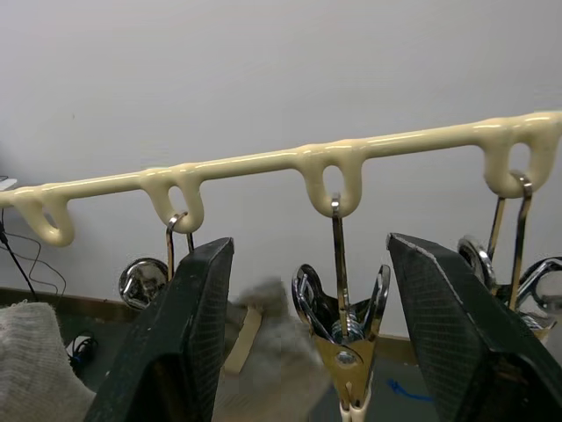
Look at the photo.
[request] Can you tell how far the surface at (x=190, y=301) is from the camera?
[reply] 6.8 centimeters
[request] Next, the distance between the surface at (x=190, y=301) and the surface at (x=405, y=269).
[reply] 6.0 centimeters
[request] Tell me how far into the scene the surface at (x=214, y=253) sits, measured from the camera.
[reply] 8.6 centimeters
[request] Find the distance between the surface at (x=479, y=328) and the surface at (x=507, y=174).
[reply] 7.3 centimeters
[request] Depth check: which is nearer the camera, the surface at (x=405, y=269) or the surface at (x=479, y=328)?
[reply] the surface at (x=479, y=328)
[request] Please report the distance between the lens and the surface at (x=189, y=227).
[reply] 13.3 centimeters
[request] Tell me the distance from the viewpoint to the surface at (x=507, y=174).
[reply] 11.3 centimeters
